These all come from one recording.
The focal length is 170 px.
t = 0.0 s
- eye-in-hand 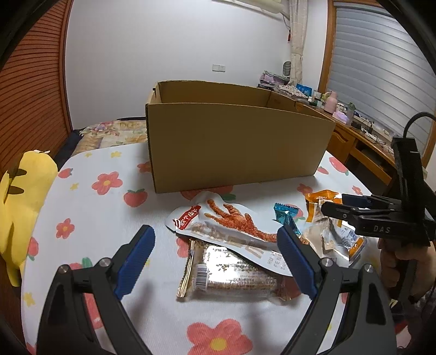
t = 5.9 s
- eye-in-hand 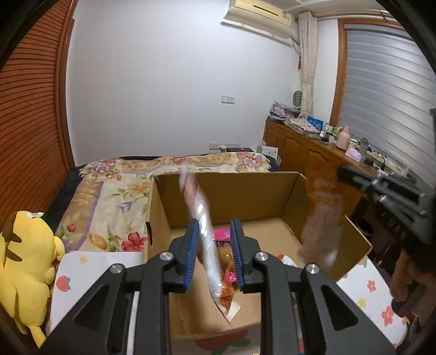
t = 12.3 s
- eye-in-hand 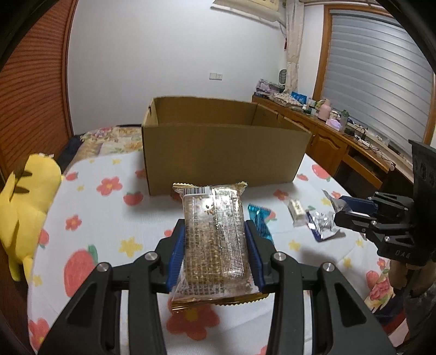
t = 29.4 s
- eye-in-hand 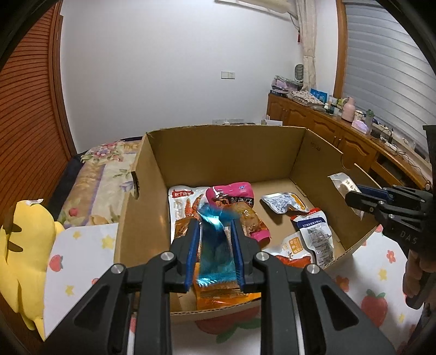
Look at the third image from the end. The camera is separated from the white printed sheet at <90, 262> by 211 mm.
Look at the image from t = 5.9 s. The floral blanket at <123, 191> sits 813 mm from the camera.
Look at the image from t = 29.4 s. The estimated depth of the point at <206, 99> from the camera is 1766 mm.
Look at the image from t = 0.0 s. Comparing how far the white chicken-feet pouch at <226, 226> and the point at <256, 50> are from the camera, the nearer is the white chicken-feet pouch at <226, 226>.
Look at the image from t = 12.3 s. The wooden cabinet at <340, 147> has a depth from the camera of 1085 mm.
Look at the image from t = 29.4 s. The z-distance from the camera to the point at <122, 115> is 1538 mm.
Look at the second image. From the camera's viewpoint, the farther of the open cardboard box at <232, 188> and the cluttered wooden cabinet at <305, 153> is the cluttered wooden cabinet.
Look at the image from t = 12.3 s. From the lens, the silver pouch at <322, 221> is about 244 mm away.
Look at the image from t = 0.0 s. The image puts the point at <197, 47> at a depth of 1460 mm.
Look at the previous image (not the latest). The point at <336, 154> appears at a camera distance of 1132 mm.
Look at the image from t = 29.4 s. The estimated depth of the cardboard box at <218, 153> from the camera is 280 mm.
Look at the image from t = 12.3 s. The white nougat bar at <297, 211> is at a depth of 258 mm.
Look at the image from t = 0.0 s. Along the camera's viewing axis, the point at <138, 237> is 90 mm out.
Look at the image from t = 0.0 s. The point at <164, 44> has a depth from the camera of 1312 mm.
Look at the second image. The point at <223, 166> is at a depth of 1172 mm.
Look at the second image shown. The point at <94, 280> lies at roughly 185 mm from the camera.
